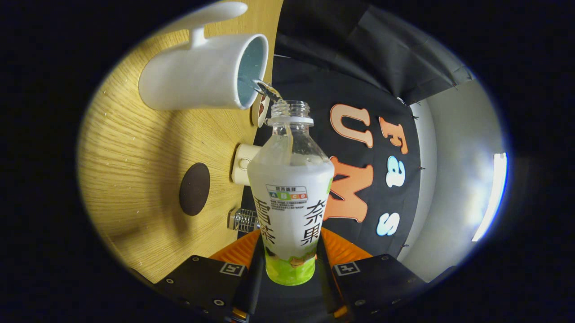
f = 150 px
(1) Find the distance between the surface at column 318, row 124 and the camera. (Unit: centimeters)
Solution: 63.9 centimeters
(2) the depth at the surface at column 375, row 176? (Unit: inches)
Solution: 27.1 inches
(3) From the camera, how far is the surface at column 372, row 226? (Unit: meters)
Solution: 0.674 meters
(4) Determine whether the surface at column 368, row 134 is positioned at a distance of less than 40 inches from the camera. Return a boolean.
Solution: true
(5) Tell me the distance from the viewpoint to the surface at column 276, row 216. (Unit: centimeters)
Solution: 8.7 centimeters
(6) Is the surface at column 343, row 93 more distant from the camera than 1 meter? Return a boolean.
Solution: false
